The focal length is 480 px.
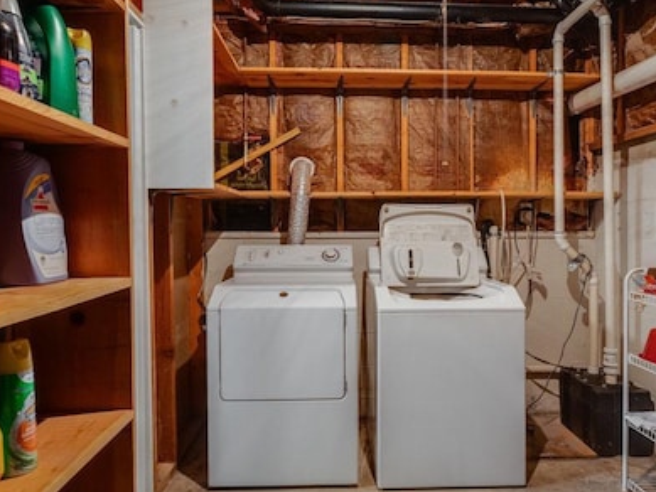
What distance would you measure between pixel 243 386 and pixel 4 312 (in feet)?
5.11

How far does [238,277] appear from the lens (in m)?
2.55

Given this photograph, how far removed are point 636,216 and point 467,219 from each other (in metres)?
0.92

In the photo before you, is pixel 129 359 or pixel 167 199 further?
pixel 167 199

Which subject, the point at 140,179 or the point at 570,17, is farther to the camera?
the point at 570,17

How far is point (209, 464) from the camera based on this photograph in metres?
2.28

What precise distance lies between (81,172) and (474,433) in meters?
1.92

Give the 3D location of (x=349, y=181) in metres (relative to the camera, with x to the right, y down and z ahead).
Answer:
(0.15, -0.42, 3.01)

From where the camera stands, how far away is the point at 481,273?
2.61 m

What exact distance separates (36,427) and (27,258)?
1.08 feet

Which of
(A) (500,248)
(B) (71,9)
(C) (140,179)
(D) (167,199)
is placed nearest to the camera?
(B) (71,9)

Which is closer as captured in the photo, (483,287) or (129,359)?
(129,359)

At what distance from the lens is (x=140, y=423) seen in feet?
7.02

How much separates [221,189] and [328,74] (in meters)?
0.98

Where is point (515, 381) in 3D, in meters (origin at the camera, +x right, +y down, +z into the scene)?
(0.86, 0.61, 2.17)

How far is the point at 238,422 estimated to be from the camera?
2258 millimetres

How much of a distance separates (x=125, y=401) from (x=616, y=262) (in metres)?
2.48

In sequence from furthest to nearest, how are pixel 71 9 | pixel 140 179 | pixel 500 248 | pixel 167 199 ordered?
pixel 500 248
pixel 167 199
pixel 140 179
pixel 71 9

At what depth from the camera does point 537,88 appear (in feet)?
9.24

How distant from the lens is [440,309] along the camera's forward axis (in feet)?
7.08

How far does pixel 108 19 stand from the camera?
3.61ft

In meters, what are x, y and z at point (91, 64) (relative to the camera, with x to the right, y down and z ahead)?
(-0.53, -0.41, 1.08)

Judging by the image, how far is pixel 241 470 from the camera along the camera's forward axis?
2277mm
